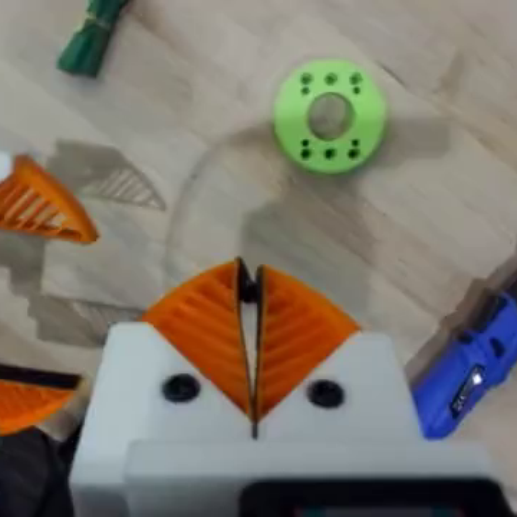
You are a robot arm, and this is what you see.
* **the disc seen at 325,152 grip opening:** 90 mm
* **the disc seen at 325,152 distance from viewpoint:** 428 mm
